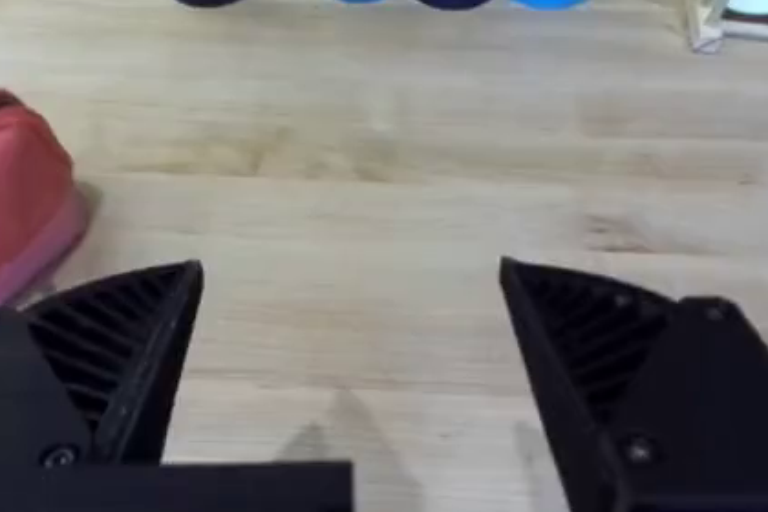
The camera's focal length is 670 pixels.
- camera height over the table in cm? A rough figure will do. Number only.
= 33
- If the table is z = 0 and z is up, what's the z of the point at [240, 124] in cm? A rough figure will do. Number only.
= 0
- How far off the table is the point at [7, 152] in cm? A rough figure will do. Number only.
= 8
